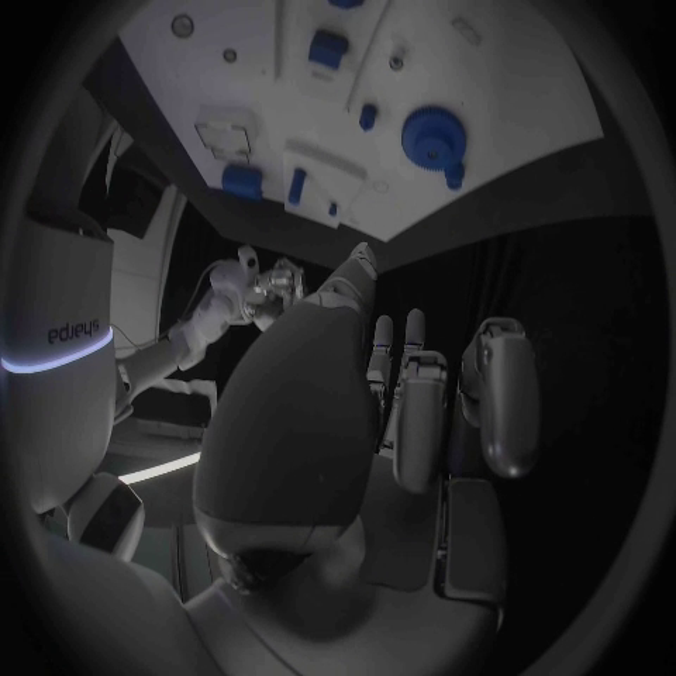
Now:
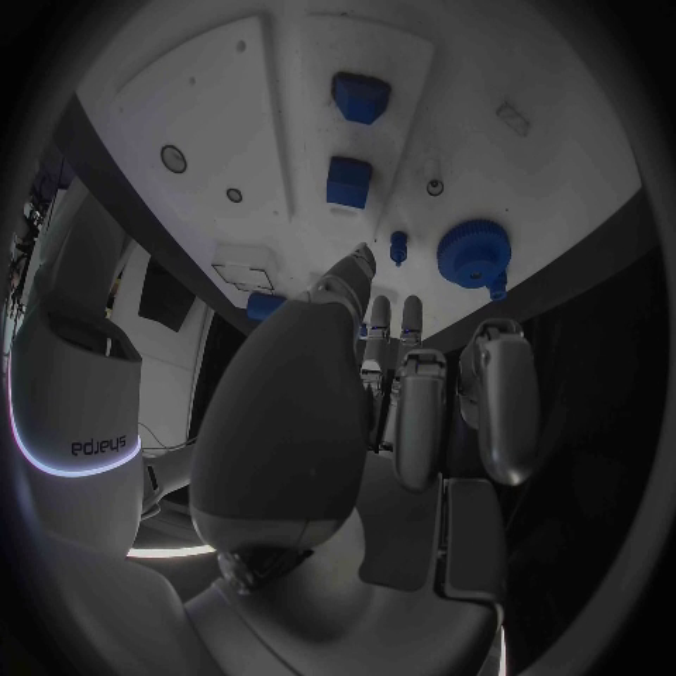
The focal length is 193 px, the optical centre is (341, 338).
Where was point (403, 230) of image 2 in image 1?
[372, 103]
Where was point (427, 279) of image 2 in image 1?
[392, 154]
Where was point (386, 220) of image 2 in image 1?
[358, 91]
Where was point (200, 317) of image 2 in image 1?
[167, 216]
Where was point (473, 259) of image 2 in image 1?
[430, 136]
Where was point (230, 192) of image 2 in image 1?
[226, 52]
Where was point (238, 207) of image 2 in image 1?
[231, 67]
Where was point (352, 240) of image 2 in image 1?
[327, 104]
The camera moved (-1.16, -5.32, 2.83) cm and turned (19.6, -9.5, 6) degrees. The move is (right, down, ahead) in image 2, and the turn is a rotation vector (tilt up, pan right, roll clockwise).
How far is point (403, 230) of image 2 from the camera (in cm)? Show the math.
In image 1: (372, 103)
Lens distortion: too large to triangulate
Depth ≈ 13.4 cm
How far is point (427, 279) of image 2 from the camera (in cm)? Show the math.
In image 1: (392, 154)
Lens distortion: too large to triangulate
Depth ≈ 18.4 cm
